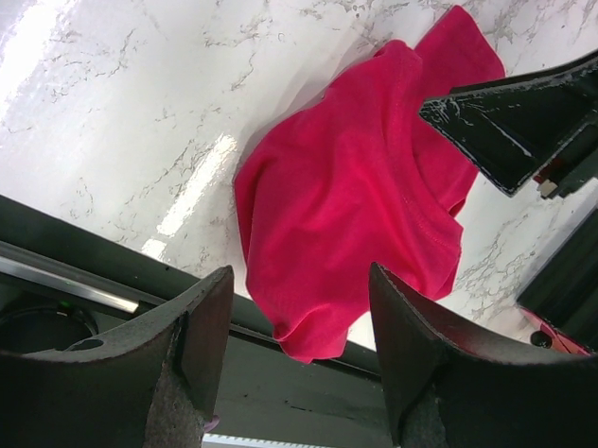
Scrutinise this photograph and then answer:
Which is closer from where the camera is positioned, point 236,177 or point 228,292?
point 228,292

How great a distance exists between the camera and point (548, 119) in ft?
0.638

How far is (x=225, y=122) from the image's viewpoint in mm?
264

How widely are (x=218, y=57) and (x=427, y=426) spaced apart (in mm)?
239

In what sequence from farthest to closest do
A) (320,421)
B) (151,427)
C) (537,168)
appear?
(320,421) → (537,168) → (151,427)

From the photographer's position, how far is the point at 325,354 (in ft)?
0.940

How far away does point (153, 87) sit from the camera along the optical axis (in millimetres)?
236

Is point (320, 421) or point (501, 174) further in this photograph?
point (320, 421)

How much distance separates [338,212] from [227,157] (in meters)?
0.092

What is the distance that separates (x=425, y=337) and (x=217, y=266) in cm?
25.0

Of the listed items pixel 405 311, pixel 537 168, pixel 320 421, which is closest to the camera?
pixel 405 311

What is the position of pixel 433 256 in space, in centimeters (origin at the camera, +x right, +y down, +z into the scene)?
(12.0, 2.9, 32.7)

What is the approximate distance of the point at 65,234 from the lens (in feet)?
0.828

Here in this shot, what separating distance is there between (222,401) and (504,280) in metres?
0.410

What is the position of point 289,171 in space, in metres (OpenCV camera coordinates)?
(-0.007, -0.038, 0.267)

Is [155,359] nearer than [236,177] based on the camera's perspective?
Yes

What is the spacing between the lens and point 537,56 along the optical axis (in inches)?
14.38

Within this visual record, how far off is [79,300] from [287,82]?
21.9cm

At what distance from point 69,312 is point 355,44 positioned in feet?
0.931

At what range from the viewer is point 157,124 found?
24.6cm

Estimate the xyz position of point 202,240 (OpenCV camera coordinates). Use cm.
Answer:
(-7.6, 1.3, 29.6)

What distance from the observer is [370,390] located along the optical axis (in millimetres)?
490

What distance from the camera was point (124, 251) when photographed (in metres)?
0.274
